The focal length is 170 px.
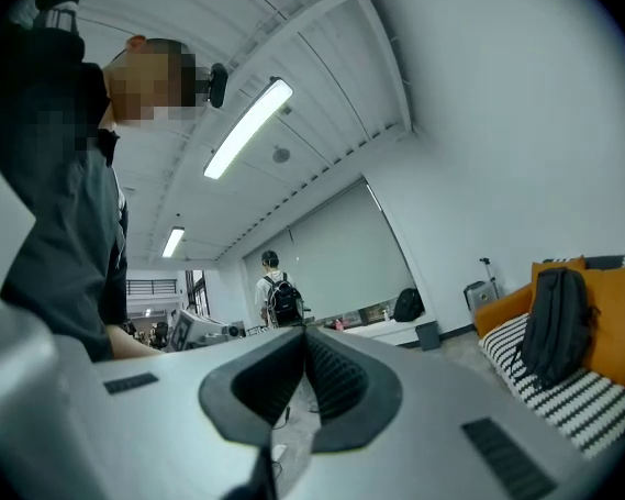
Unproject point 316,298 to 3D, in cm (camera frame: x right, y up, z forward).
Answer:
(8.4, -88.0, 298.3)

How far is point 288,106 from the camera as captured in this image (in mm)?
1426

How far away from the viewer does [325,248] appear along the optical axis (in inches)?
115.11

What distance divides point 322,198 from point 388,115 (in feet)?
5.39

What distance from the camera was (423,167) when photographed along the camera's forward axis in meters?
1.91

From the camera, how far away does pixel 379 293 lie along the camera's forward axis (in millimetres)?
2407

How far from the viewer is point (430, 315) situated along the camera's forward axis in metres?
1.82

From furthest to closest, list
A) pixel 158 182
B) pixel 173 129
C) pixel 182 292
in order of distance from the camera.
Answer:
pixel 182 292
pixel 158 182
pixel 173 129

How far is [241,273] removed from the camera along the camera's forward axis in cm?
402.2

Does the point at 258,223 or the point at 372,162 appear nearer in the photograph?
the point at 372,162

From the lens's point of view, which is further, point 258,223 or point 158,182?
point 258,223

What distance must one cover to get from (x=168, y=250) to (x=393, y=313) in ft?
13.10

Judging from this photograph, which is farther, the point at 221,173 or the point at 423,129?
the point at 423,129

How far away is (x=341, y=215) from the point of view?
277.8 centimetres

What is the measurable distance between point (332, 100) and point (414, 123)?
1291mm

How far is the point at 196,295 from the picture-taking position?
499.4cm

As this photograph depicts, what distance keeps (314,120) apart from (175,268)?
169.59 inches

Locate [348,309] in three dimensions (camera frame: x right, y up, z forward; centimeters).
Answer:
(60.0, -97.6, 265.5)

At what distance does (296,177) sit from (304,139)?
740mm

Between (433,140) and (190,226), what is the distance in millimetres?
4179

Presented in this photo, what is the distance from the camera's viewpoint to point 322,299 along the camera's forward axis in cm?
292.1

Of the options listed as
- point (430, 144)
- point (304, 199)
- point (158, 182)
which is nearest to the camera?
point (158, 182)

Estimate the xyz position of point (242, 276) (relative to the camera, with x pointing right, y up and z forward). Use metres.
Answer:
(-1.783, -0.680, 4.021)
